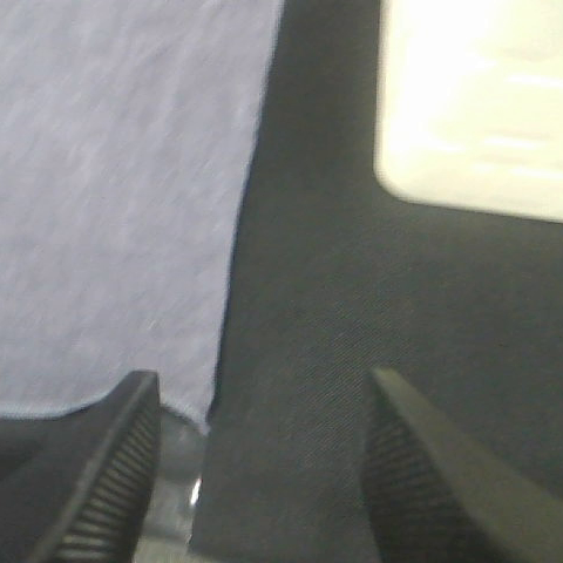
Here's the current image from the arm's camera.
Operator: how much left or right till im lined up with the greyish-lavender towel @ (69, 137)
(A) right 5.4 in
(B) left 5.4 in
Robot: (B)
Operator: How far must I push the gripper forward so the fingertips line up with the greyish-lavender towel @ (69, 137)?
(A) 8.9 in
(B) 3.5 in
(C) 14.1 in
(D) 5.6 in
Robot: (C)
